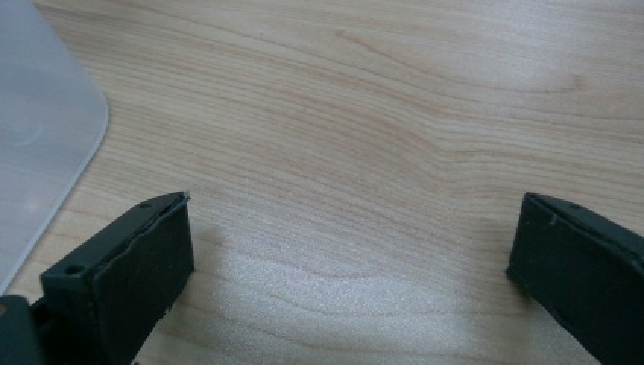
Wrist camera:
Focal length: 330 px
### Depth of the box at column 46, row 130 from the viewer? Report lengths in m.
0.099

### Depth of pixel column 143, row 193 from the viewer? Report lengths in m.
0.108

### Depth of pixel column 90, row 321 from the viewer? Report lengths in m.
0.054

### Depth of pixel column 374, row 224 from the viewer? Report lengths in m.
0.103

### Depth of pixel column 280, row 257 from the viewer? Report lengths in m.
0.098

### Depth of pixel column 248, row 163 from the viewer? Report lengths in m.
0.113

